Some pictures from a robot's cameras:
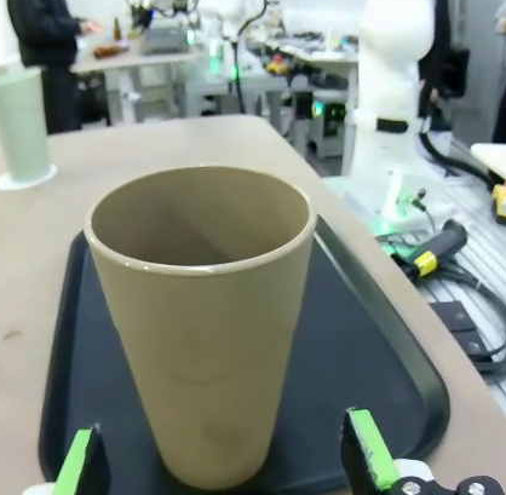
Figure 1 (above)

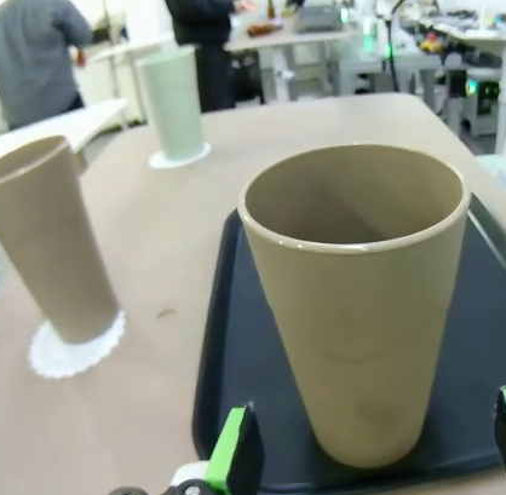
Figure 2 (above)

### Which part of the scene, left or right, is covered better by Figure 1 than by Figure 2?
Right.

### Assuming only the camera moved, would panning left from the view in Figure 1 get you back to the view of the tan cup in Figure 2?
Yes.

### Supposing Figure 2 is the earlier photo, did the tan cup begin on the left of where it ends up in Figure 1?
No.

